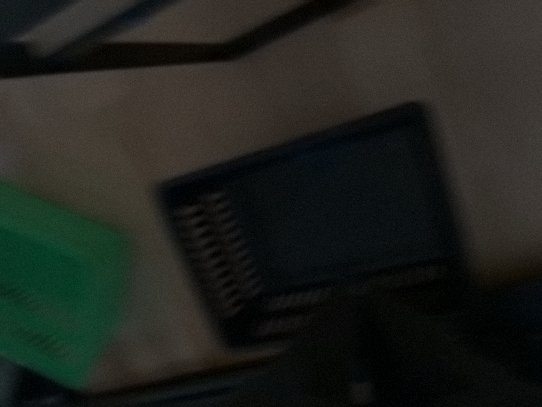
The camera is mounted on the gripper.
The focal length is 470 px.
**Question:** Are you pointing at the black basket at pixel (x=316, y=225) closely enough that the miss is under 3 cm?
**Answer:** No

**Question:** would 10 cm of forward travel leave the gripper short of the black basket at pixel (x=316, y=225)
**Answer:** Yes

